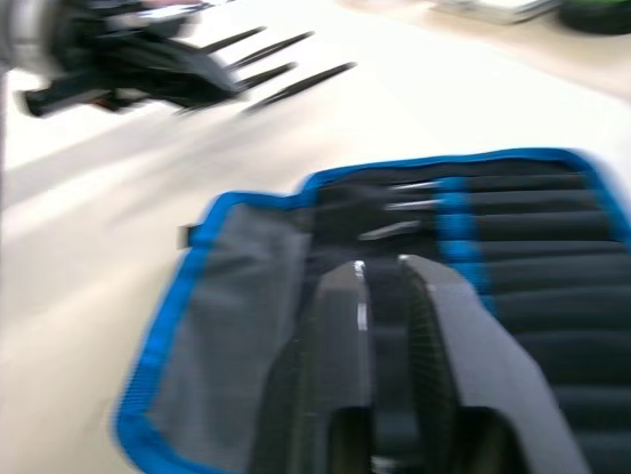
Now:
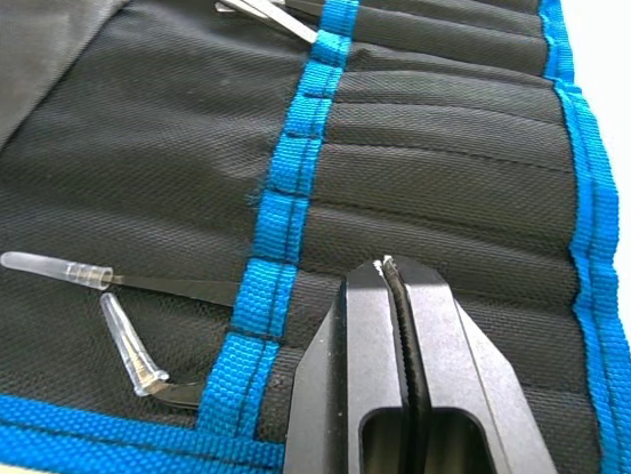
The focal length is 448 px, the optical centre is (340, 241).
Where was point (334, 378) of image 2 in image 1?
on the gripper
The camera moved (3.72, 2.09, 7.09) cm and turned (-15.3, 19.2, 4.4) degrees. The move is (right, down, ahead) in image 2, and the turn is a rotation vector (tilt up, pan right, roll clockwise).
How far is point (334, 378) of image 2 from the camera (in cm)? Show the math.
Match in image 1: it moves with the camera, so can't triangulate
Depth by eye ~ 6.3 cm
